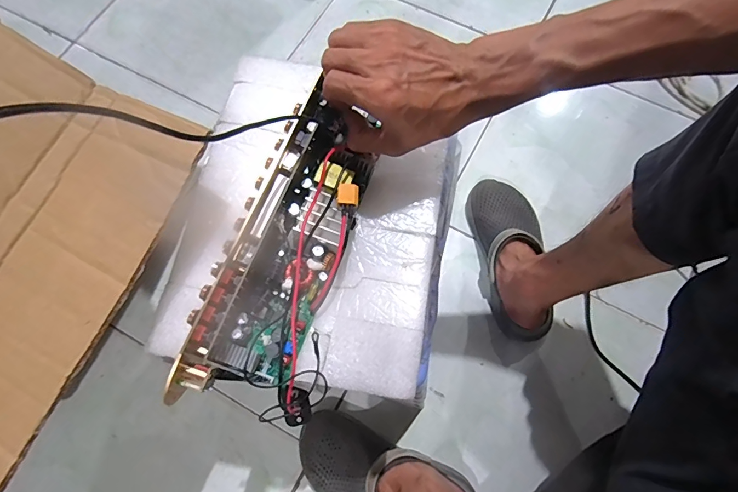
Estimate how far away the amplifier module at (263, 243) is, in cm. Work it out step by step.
Endpoints: (322, 75), (182, 393)
Real size ≈ 26.5 cm
Apparent size = √((322 − 182)² + (393 − 75)²) = 347 px
Focal length ≈ 410 px
Distance = focal length × real size ÷ apparent size = 410 × 26.5 ÷ 347 = 31.3 cm
